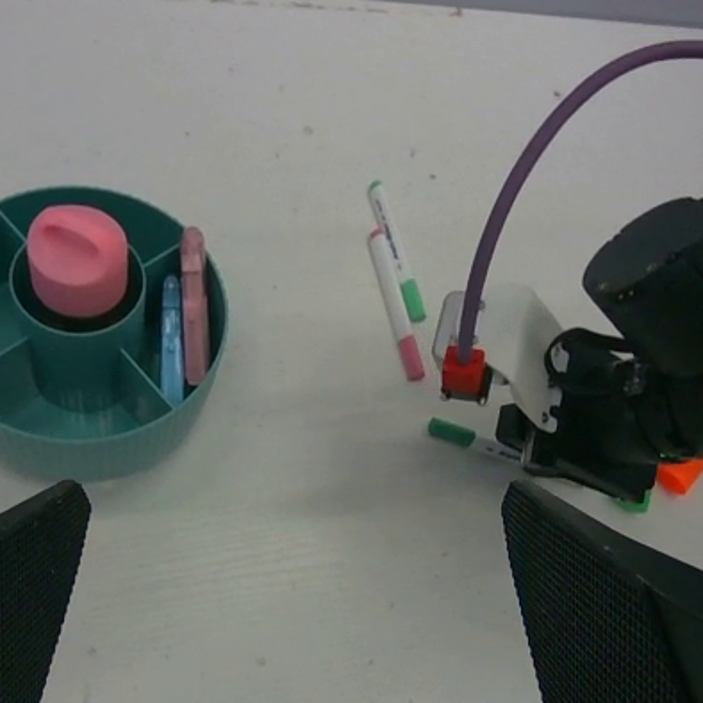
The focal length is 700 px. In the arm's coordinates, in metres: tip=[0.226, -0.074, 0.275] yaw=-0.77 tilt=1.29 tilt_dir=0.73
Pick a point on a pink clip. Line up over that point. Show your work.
Pink clip: at (193, 250)
Where the gripper would land: (190, 655)
Error right in the image: about -0.022 m
Error up in the image: about 0.188 m
Image right, in the arm's axes = (cos(yaw), sin(yaw)) = (cos(-0.77), sin(-0.77)) = (0.718, -0.696)
Image up, in the arm's axes = (-sin(yaw), cos(yaw)) = (0.696, 0.718)
Move = error right * image right + error up * image up = -0.022 * (0.718, -0.696) + 0.188 * (0.696, 0.718) = (0.115, 0.150) m
Goal = tip + move = (0.226, -0.074) + (0.115, 0.150) = (0.341, 0.076) m
Length of the move = sqrt(0.115^2 + 0.150^2) = 0.189 m
Already lined up (within 0.02 m)? 0.189 >= 0.02, so no
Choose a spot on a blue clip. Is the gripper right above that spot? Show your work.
Blue clip: at (173, 304)
Where the gripper would land: (190, 655)
Error right in the image: about -0.029 m
Error up in the image: about 0.171 m
Image right, in the arm's axes = (cos(yaw), sin(yaw)) = (cos(-0.77), sin(-0.77)) = (0.718, -0.696)
Image up, in the arm's axes = (-sin(yaw), cos(yaw)) = (0.696, 0.718)
Move = error right * image right + error up * image up = -0.029 * (0.718, -0.696) + 0.171 * (0.696, 0.718) = (0.098, 0.143) m
Goal = tip + move = (0.226, -0.074) + (0.098, 0.143) = (0.324, 0.069) m
Length of the move = sqrt(0.098^2 + 0.143^2) = 0.173 m
Lined up (within 0.02 m)? 0.173 >= 0.02, so no
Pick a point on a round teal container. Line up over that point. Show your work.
Round teal container: at (66, 404)
Where the gripper would land: (190, 655)
Error right in the image: about -0.081 m
Error up in the image: about 0.126 m
Image right, in the arm's axes = (cos(yaw), sin(yaw)) = (cos(-0.77), sin(-0.77)) = (0.718, -0.696)
Image up, in the arm's axes = (-sin(yaw), cos(yaw)) = (0.696, 0.718)
Move = error right * image right + error up * image up = -0.081 * (0.718, -0.696) + 0.126 * (0.696, 0.718) = (0.030, 0.147) m
Goal = tip + move = (0.226, -0.074) + (0.030, 0.147) = (0.256, 0.073) m
Length of the move = sqrt(0.030^2 + 0.147^2) = 0.150 m
Already lined up (within 0.02 m)? 0.150 >= 0.02, so no
